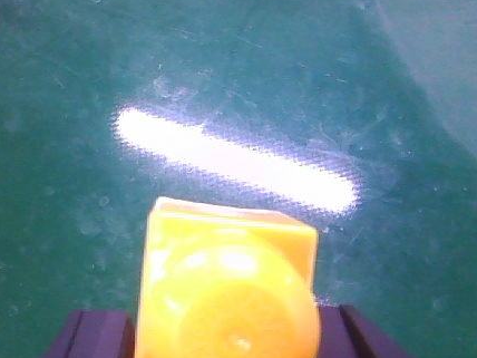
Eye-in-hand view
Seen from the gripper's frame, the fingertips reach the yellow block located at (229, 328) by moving 2 millimetres right, 22 millimetres up and 28 millimetres back.
